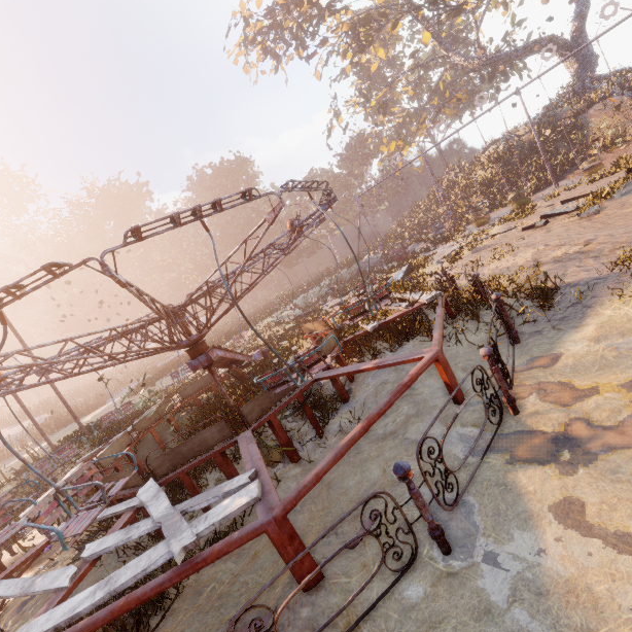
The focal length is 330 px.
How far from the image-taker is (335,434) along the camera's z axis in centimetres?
624

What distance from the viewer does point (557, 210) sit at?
13524 mm

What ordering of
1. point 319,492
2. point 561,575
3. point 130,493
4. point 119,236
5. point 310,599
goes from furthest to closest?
point 119,236 → point 130,493 → point 319,492 → point 310,599 → point 561,575

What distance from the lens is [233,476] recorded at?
579 cm

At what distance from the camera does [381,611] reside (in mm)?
2853

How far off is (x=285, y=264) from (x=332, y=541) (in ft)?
163

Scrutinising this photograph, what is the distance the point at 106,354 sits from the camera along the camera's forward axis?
20.4 ft

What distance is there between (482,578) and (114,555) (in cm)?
660

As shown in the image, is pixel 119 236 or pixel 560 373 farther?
pixel 119 236

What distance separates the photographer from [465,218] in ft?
87.4

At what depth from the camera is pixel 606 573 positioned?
2313 mm

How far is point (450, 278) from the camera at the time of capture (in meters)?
9.14

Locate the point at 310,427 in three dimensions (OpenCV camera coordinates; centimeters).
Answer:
(-12, 238, 701)

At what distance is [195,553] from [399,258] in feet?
75.4

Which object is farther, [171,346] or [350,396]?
[171,346]

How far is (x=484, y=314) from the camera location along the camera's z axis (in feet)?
23.4

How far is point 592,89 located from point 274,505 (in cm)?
3734

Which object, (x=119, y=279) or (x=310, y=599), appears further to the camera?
(x=119, y=279)

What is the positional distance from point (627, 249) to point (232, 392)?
1099cm

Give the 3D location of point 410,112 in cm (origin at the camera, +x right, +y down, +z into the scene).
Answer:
(1305, -2812, 4535)

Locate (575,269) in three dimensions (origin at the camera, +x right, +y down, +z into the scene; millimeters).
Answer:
(5441, -982, 6819)

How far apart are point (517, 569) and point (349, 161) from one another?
213 feet

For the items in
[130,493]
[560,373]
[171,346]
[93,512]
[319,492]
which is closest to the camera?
[93,512]
